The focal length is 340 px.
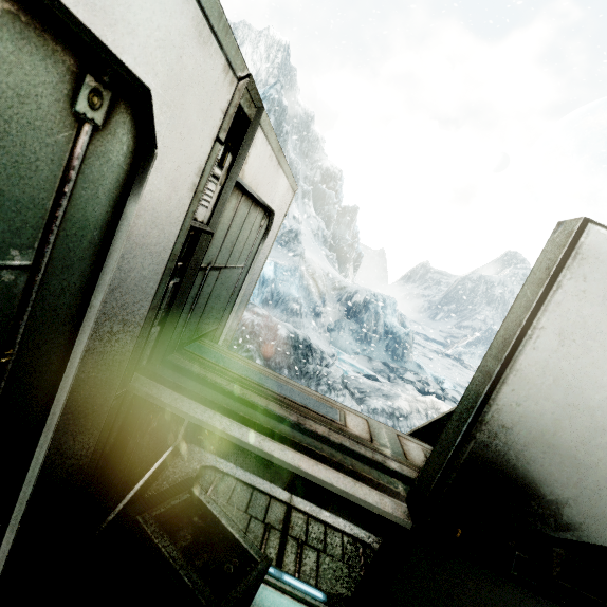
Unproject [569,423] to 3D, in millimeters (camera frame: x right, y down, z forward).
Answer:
(987, 445, 1287)

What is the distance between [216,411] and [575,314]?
147 cm

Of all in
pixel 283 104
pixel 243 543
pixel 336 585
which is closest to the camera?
pixel 243 543

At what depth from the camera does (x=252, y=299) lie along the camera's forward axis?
844 inches

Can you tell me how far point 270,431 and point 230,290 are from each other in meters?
1.19

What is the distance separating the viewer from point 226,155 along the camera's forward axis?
56.7 inches

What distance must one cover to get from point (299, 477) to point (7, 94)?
348cm

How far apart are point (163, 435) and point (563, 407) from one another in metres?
2.38

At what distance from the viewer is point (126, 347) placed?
4.12 feet

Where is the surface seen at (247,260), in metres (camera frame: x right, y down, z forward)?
(-0.43, -0.33, 2.57)

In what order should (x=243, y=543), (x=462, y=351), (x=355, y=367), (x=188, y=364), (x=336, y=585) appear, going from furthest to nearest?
(x=462, y=351), (x=355, y=367), (x=336, y=585), (x=243, y=543), (x=188, y=364)

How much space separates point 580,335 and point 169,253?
153 centimetres

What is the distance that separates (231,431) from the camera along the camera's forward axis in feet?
4.65

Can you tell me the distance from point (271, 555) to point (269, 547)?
7cm

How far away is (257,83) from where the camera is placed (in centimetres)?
3895

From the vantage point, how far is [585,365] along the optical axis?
126 centimetres

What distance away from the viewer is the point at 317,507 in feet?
10.9

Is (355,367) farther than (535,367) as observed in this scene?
Yes

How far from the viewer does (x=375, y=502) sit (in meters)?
1.40

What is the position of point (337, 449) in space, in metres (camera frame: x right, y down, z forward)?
(0.17, 0.72, 1.67)

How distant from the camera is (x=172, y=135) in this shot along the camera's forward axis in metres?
0.96

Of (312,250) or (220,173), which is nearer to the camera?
(220,173)

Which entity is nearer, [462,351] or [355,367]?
[355,367]
